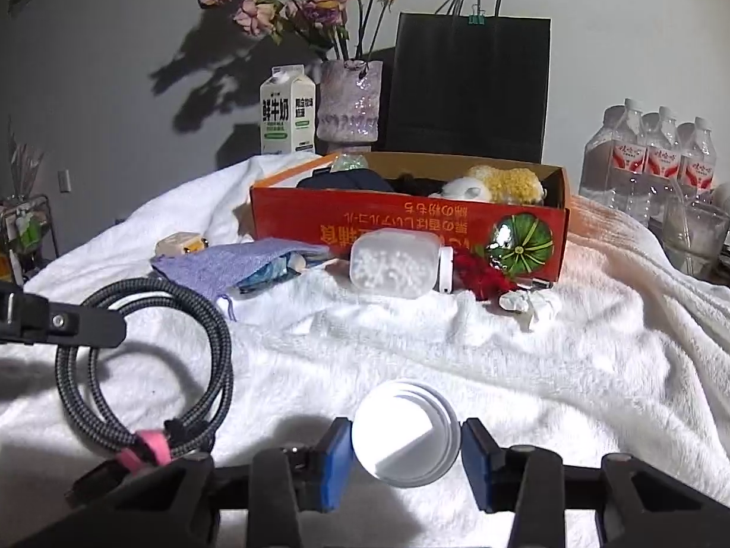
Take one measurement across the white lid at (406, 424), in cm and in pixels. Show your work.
Real size ≈ 3.5 cm
Endpoints: (406, 380), (406, 488)
Size in the image = 488 − 380 = 108 px
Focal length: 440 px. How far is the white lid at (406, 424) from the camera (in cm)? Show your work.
Distance from the camera = focal length × real size ÷ size in the image = 440 × 3.5 ÷ 108 = 14.3 cm
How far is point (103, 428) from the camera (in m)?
0.159
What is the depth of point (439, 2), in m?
0.636
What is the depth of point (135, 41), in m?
0.877
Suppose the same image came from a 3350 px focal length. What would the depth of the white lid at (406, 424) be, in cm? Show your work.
Distance from the camera = focal length × real size ÷ size in the image = 3350 × 3.5 ÷ 108 = 108.6 cm
